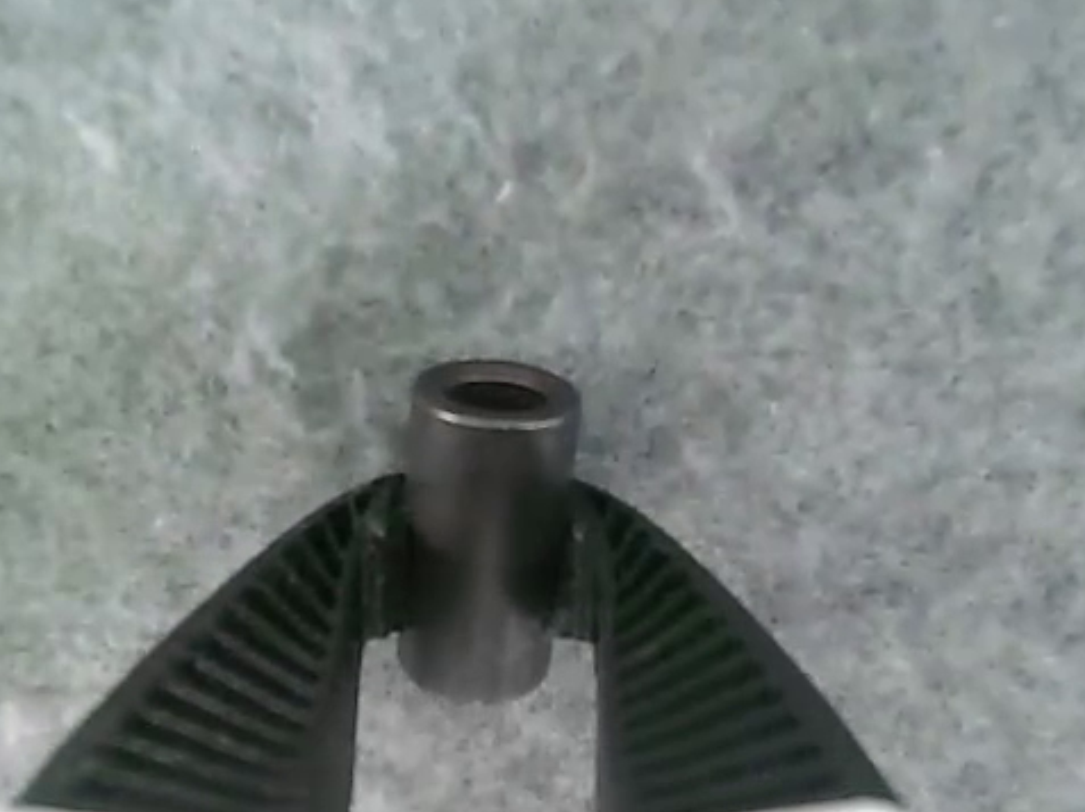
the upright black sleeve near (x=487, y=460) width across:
0.02 m
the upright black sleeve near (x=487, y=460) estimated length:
0.04 m
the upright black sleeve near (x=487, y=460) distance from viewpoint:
0.11 m
